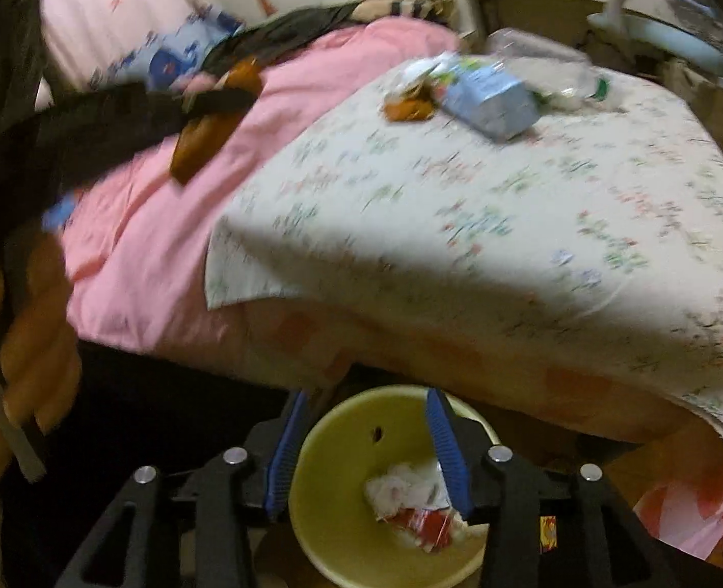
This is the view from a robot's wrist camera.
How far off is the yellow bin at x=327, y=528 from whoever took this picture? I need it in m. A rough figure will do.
The estimated depth of the yellow bin at x=327, y=528 from the camera is 0.28 metres.

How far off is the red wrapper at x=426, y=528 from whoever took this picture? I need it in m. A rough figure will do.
The estimated depth of the red wrapper at x=426, y=528 from the camera is 0.34 metres.

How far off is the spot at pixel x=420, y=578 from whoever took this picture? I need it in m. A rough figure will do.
The estimated depth of the spot at pixel x=420, y=578 from the camera is 0.23 metres.

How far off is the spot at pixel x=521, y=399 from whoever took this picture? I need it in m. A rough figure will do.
The estimated depth of the spot at pixel x=521, y=399 from the camera is 0.27 metres.

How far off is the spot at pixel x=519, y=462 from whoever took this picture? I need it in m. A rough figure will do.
The estimated depth of the spot at pixel x=519, y=462 from the camera is 0.07 metres.

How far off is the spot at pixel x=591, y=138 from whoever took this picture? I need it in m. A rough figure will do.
The estimated depth of the spot at pixel x=591, y=138 from the camera is 0.19 metres.

